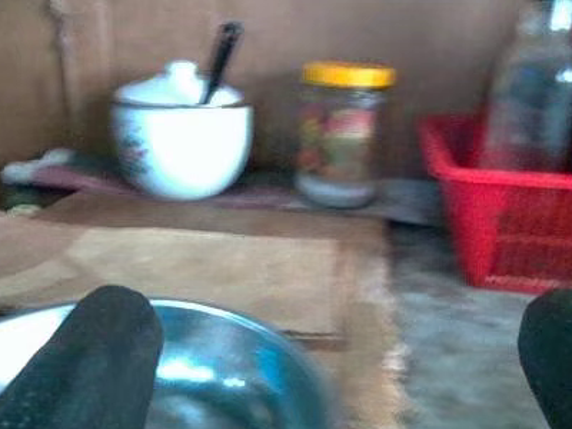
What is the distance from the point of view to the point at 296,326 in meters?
0.291

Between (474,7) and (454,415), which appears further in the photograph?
(474,7)

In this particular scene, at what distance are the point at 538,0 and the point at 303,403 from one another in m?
0.280

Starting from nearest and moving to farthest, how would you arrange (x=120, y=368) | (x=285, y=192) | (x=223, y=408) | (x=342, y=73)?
(x=120, y=368) < (x=223, y=408) < (x=342, y=73) < (x=285, y=192)

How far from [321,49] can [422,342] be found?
32.9 centimetres

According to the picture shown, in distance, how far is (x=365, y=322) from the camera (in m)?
0.297

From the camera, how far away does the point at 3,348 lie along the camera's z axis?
226 mm

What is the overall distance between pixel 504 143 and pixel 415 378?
17.5 cm

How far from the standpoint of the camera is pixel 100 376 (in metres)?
0.072

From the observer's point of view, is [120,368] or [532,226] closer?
[120,368]

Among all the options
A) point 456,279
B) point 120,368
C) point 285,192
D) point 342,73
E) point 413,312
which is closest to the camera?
point 120,368

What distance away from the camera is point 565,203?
1.082ft

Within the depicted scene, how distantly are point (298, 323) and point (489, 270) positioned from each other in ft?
0.460

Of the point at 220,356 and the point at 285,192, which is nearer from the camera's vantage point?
the point at 220,356

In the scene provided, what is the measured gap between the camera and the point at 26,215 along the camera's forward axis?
1.477 ft

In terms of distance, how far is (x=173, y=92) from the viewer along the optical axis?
0.487m

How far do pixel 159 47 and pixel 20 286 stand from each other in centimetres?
32.6

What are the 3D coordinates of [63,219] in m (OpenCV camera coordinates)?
(-0.170, 0.004, 0.445)

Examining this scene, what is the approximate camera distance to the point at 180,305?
0.811 ft

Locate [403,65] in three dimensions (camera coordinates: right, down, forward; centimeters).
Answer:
(10.7, -13.4, 53.3)

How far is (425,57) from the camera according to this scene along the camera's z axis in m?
0.528

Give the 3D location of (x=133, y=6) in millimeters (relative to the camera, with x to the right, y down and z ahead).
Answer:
(-144, -195, 561)

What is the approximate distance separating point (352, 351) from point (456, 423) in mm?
58
